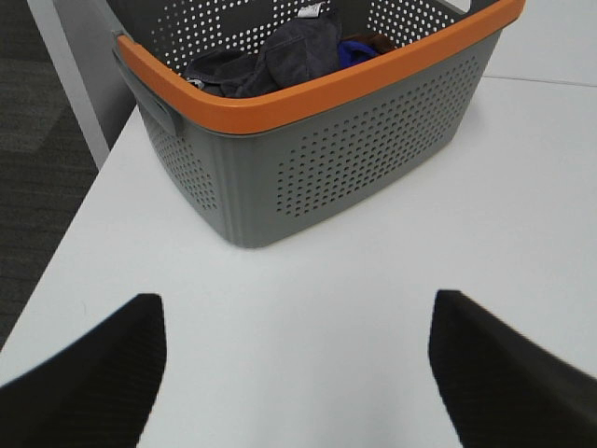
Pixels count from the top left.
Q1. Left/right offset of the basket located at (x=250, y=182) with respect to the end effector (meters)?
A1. left by 0.034 meters

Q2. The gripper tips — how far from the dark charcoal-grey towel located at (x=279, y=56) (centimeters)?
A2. about 42.2 centimeters

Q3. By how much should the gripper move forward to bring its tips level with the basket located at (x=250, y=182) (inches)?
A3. about 9.9 inches

